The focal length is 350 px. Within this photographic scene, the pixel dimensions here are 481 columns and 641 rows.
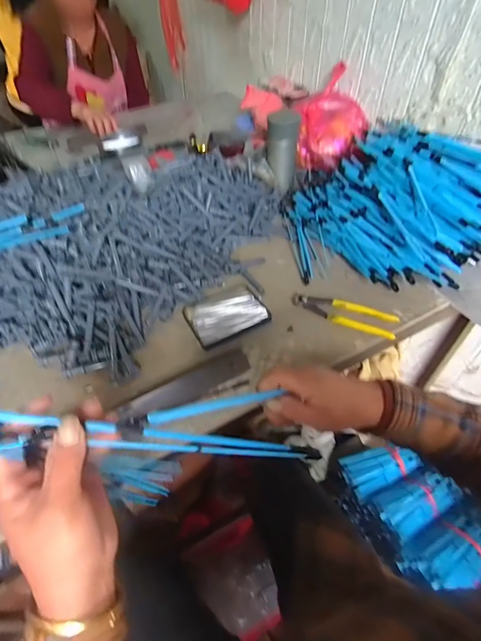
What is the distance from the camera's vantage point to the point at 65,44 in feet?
3.79

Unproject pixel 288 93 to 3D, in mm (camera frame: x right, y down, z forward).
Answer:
(130, -620, 948)

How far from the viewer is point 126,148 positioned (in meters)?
1.03

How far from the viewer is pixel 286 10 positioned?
3.047 feet

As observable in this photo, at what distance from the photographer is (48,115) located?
1.21 metres

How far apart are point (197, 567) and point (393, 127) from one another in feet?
3.87

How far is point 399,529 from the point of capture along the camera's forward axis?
0.83 m

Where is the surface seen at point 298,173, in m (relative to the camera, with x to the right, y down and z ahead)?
(0.150, -0.379, 0.896)

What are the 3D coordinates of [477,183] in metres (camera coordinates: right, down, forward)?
(0.394, -0.228, 0.577)

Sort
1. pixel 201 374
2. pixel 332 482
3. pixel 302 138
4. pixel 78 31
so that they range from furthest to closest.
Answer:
pixel 78 31
pixel 332 482
pixel 302 138
pixel 201 374

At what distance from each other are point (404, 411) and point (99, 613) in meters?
0.30

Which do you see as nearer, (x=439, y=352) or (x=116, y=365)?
(x=116, y=365)

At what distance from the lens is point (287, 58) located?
3.264ft

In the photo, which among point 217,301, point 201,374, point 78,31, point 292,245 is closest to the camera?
point 201,374

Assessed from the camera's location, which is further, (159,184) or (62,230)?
(159,184)

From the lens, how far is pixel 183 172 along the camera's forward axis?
30.72 inches

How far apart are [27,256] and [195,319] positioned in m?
0.31

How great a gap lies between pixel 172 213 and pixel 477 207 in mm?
549

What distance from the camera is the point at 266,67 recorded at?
1.09 m

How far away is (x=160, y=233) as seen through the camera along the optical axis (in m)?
0.63

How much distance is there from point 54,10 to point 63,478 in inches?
58.01

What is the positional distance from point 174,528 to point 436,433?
915 millimetres
